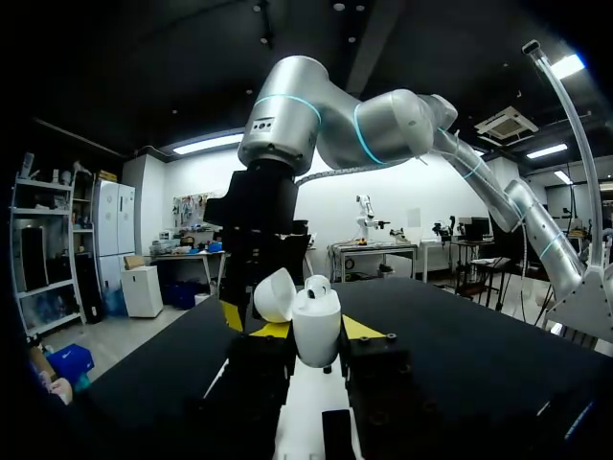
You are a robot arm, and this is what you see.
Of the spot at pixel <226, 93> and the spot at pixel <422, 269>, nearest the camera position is the spot at pixel <226, 93>.
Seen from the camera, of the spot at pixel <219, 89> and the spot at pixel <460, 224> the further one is the spot at pixel <460, 224>.
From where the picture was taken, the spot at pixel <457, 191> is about 3.27 meters away.
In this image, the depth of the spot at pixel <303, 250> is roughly 2.17 meters.
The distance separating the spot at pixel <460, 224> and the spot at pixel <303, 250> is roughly 2.61 meters.
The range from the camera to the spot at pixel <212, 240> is 2.97 meters.
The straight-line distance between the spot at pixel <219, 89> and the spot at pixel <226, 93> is 0.14 meters.
